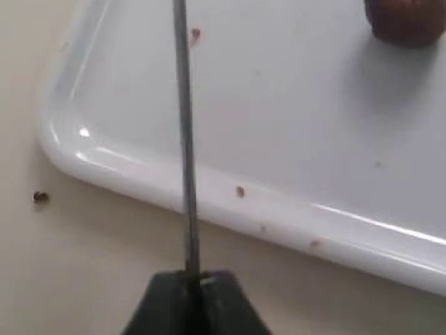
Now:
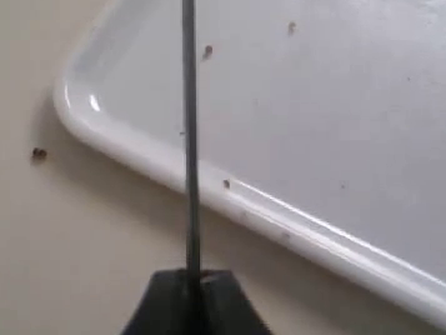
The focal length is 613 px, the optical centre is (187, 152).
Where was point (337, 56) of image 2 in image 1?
[348, 3]
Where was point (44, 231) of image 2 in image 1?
[58, 286]
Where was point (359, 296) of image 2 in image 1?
[422, 300]
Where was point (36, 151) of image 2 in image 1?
[37, 196]
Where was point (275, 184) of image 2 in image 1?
[298, 181]
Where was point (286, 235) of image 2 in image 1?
[316, 242]
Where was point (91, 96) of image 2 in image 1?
[79, 122]
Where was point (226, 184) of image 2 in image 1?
[240, 192]
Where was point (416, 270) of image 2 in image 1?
out of view
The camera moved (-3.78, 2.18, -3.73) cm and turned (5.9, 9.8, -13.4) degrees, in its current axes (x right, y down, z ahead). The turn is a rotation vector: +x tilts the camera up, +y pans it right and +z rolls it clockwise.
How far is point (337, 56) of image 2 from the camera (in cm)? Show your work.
Same point in image 1: (348, 3)
Lens distortion: small
Without the rotation = (348, 3) rotated by (-5.9, -9.8, 13.4) degrees = (260, 99)
Shift in x = 260 - 337 = -77 px
Pixels from centre = 260 - 187 = 73 px
Depth = (focal length × move right - pixels from centre × move ahead) / shift = (613 × (-3.78) - 73 × (-3.73)) / (-77) = (-2317.14 - (-272.29)) / (-77) = -2044.85 / (-77) = 26.6 cm
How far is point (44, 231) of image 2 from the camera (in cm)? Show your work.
Same point in image 1: (58, 286)
Lens distortion: small
Without the rotation = (58, 286) rotated by (-5.9, -9.8, 13.4) degrees = (-100, 314)
Shift in x = -100 - 44 = -144 px
Pixels from centre = -100 - 187 = -287 px
Depth = (focal length × move right - pixels from centre × move ahead) / shift = (613 × (-3.78) - (-287) × (-3.73)) / (-144) = (-2317.14 - 1070.51) / (-144) = -3387.65 / (-144) = 23.5 cm
